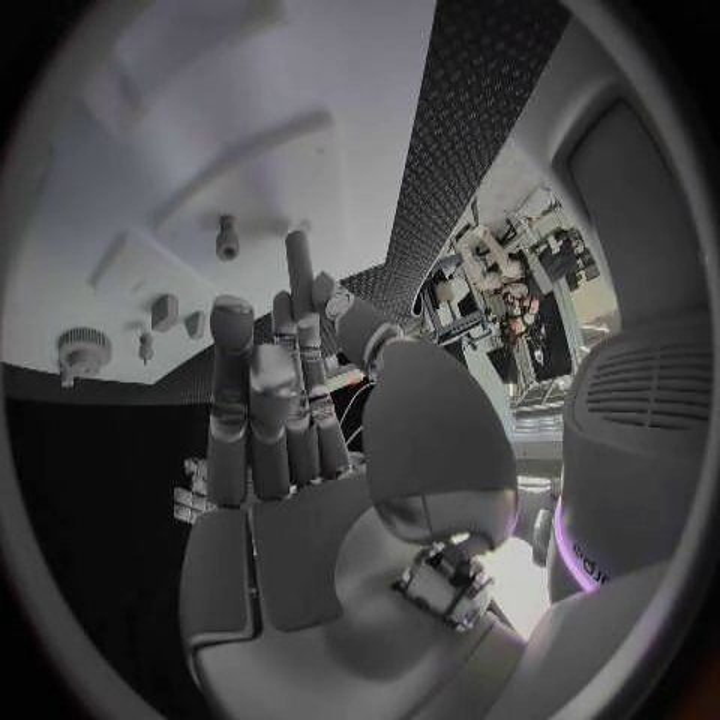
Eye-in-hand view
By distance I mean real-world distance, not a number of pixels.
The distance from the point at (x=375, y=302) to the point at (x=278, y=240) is 24.2 centimetres.
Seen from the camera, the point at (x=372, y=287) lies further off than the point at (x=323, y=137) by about 21.7 centimetres.
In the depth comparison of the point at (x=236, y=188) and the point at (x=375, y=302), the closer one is the point at (x=236, y=188).
